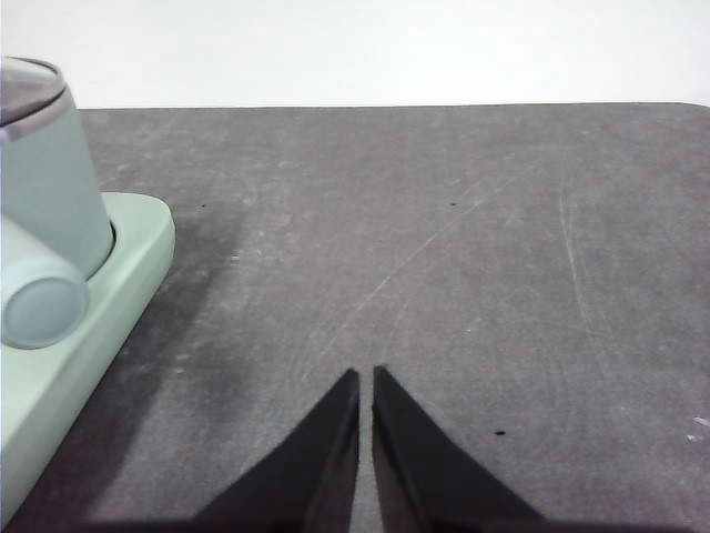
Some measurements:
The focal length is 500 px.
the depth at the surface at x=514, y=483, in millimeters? The surface at x=514, y=483 is at a depth of 227 mm.
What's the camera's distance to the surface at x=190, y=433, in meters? The depth of the surface at x=190, y=433 is 0.252 m.
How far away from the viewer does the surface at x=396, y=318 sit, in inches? From the viewpoint of this photo, the surface at x=396, y=318 is 12.7 in away.
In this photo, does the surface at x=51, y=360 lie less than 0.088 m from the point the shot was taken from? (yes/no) no
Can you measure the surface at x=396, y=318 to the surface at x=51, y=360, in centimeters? The direct distance between the surface at x=396, y=318 and the surface at x=51, y=360 works out to 18.8 cm.
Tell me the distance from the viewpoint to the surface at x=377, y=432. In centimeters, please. The surface at x=377, y=432 appears at a camera distance of 10.5 cm.
